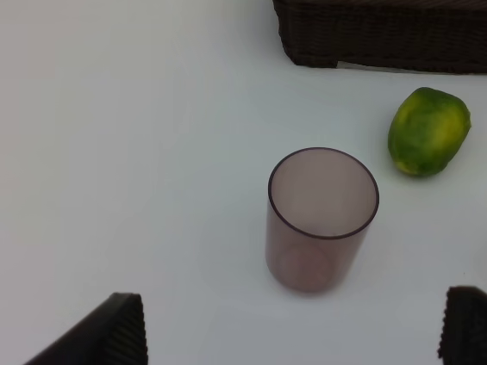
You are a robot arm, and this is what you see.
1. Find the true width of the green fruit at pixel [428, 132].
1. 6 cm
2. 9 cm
1. 6 cm
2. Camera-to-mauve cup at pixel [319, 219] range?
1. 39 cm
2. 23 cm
1. 39 cm
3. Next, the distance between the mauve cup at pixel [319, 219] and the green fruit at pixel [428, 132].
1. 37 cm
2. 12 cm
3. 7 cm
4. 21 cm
2. 12 cm
